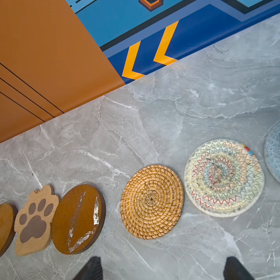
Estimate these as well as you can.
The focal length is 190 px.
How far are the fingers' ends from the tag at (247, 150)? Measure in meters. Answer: 0.21m in a straight line.
